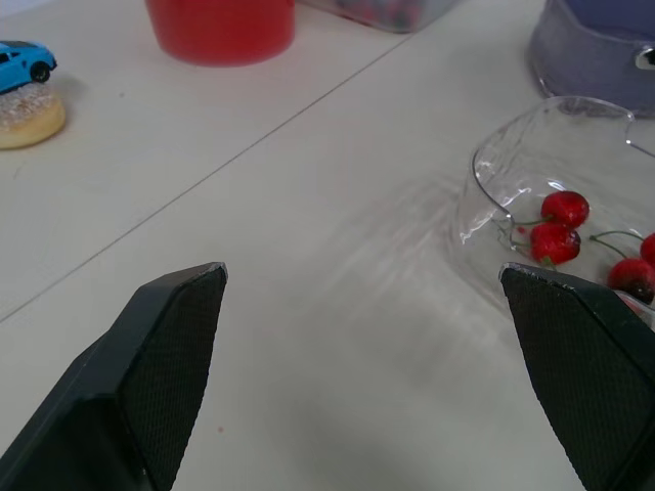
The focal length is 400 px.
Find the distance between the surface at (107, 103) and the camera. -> 14.9 inches.
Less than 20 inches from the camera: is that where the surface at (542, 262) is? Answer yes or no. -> Yes.
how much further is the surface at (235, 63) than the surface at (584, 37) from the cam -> 3.1 inches.
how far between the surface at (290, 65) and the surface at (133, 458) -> 17.2 inches.
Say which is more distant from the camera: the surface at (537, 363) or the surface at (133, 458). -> The surface at (537, 363).
